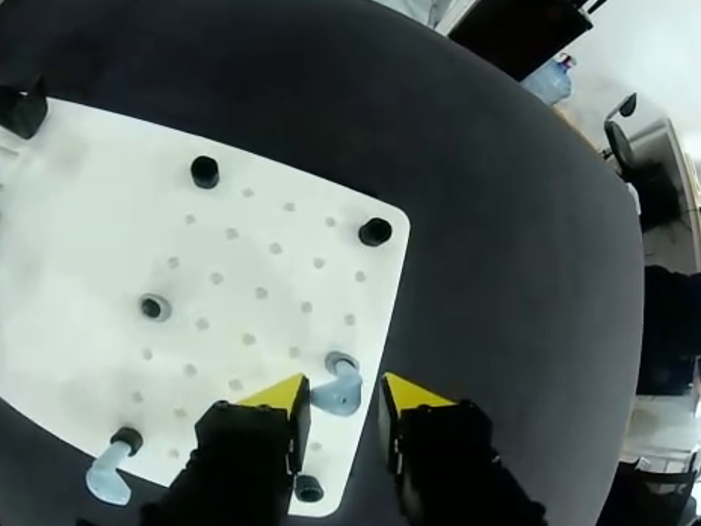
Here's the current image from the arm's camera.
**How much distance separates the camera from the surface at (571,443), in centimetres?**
Roughly 19.2 cm.

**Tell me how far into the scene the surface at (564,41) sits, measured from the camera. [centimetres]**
83.1 cm or so.

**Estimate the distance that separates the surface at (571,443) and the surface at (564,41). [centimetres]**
139.8 cm or so.

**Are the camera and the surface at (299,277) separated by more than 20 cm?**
No.

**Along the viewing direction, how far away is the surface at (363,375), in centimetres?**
13.9 cm or so.

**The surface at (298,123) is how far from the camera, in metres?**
0.155 m, roughly.

